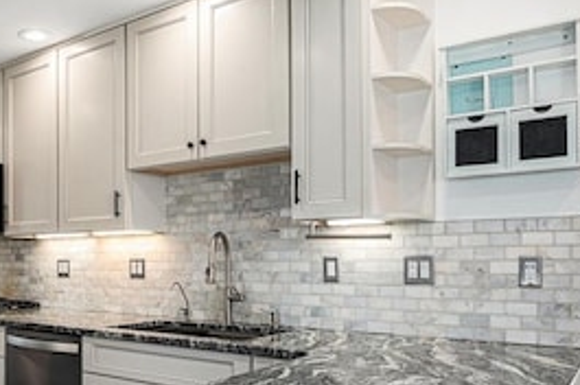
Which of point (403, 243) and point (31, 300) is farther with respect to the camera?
point (31, 300)

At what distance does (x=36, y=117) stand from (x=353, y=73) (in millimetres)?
2000

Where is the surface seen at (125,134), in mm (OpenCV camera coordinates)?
(-849, -299, 3211)

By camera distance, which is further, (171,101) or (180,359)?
(171,101)

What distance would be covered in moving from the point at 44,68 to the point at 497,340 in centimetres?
275

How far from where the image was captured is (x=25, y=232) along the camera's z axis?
3614 millimetres

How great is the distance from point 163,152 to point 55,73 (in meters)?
1.00

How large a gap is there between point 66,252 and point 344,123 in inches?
84.6

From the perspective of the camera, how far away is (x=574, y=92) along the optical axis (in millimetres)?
2553

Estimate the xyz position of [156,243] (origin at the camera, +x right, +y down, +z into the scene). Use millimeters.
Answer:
(-756, 288, 3499)

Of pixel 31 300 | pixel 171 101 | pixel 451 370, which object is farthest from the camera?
pixel 31 300

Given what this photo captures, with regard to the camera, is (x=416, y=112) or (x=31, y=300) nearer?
(x=416, y=112)

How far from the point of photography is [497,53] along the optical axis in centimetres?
271

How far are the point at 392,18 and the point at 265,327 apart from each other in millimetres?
1410

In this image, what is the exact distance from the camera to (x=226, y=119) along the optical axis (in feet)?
9.53

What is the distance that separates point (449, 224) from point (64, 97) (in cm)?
215

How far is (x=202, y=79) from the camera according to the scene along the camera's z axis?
9.80 ft

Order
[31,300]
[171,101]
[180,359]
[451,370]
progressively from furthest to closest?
[31,300], [171,101], [180,359], [451,370]

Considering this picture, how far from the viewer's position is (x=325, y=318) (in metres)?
2.92

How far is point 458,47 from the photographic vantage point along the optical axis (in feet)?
8.99

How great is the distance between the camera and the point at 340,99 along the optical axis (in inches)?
104

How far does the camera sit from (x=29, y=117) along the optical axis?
3.66 m

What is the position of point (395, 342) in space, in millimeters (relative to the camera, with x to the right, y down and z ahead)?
(380, 581, 2536)
